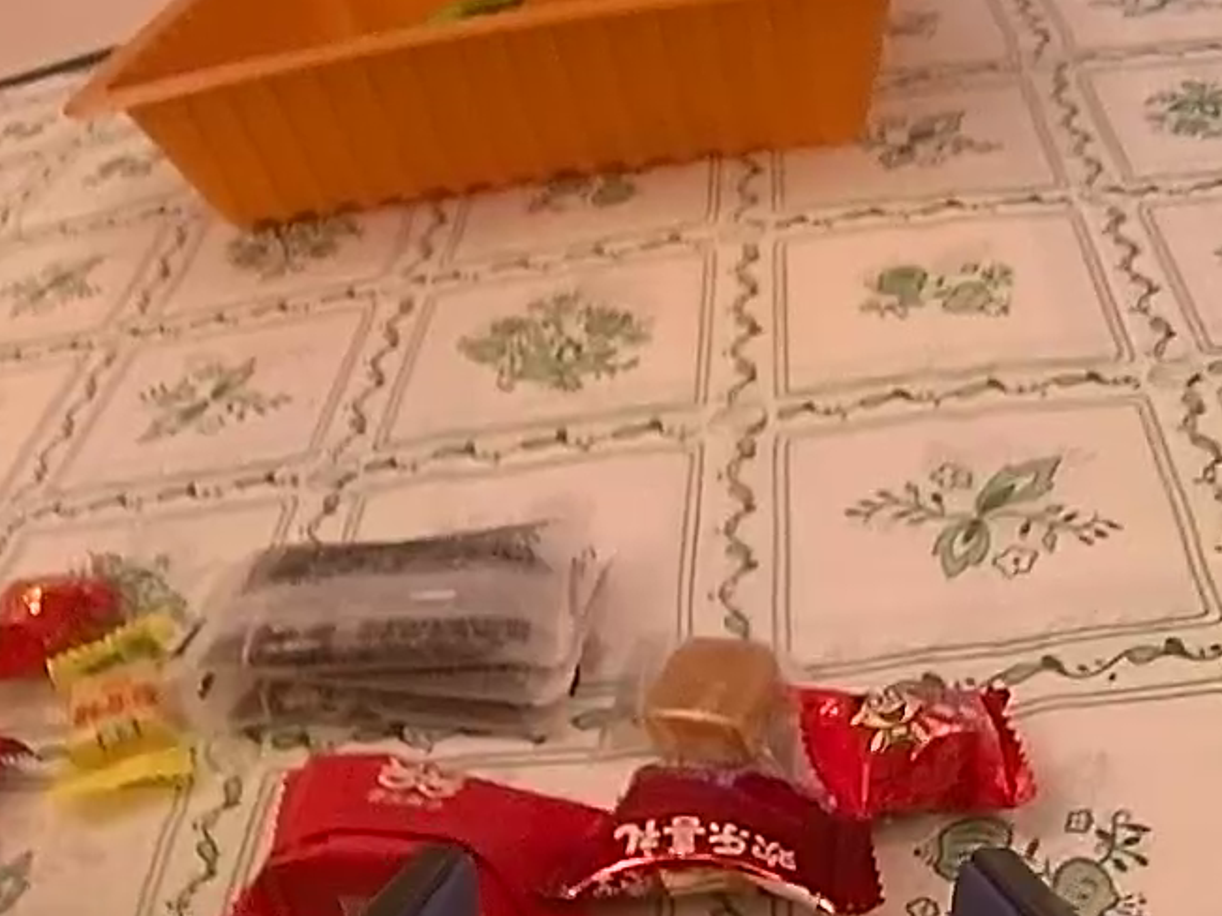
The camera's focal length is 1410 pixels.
### Work out the camera-relative left/right, up/down and forward/back move that takes the red foil candy @ (x=911, y=748) to the spot where the orange plastic tray @ (x=359, y=111) is. Use m. Roughly is fine. Use signs: + is right and up and forward.
(-0.14, +0.17, +0.19)

### The small red candy @ (x=682, y=832) is the target. Which way does the red foil candy @ (x=911, y=748) have to move in the image to reach it, right or left?
left

### Look at the small red candy @ (x=682, y=832). Is the orange plastic tray @ (x=359, y=111) closer to the camera than that, or farther?
farther

### The small red candy @ (x=682, y=832) doesn't move. Which direction in the frame, up or down, does the orange plastic tray @ (x=359, y=111) have to travel to reach it?
down

### Looking at this image, is the red foil candy @ (x=911, y=748) too wide for a gripper whose fingers open to 0.01 m?
Yes.

